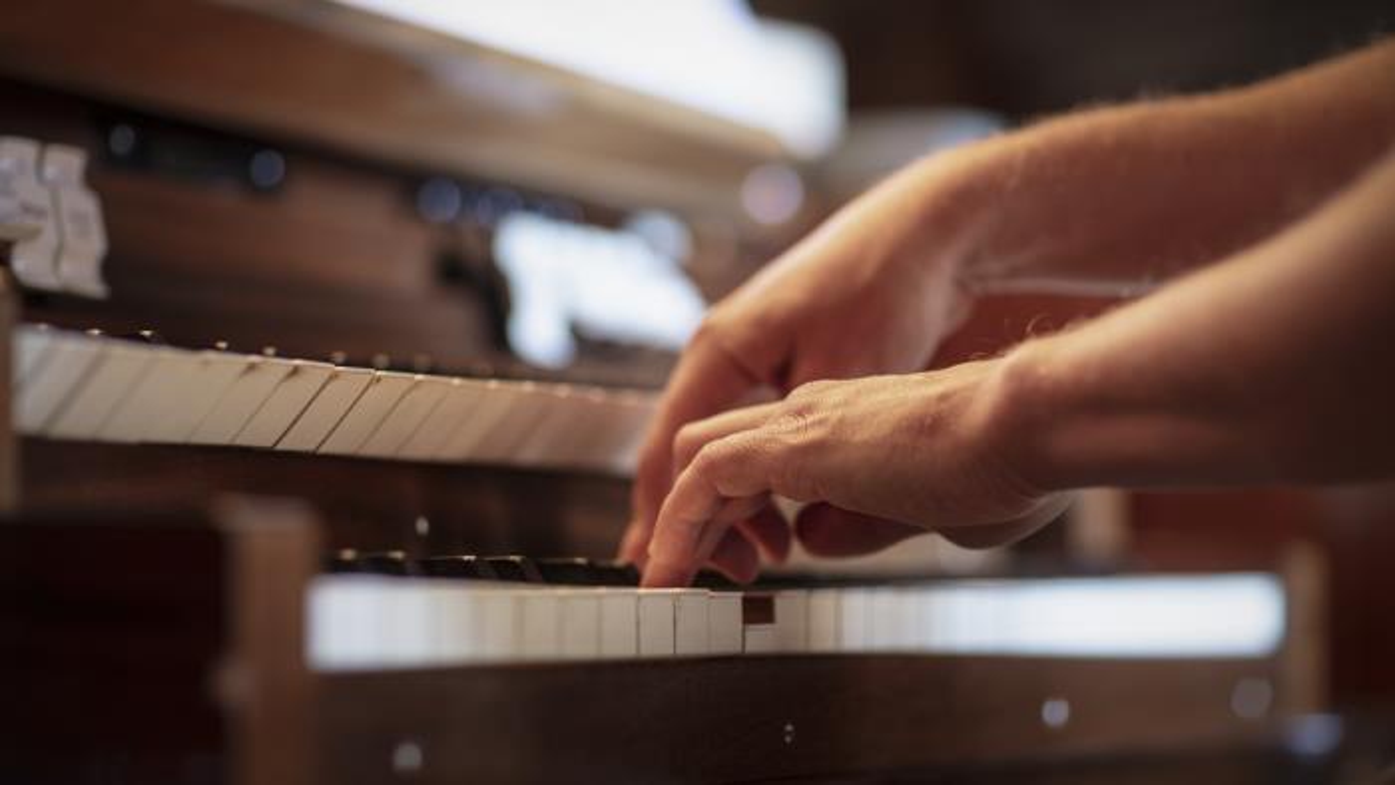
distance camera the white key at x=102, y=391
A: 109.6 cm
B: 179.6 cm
A: 109.6 cm
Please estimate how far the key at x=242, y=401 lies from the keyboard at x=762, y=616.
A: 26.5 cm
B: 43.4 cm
A: 26.5 cm
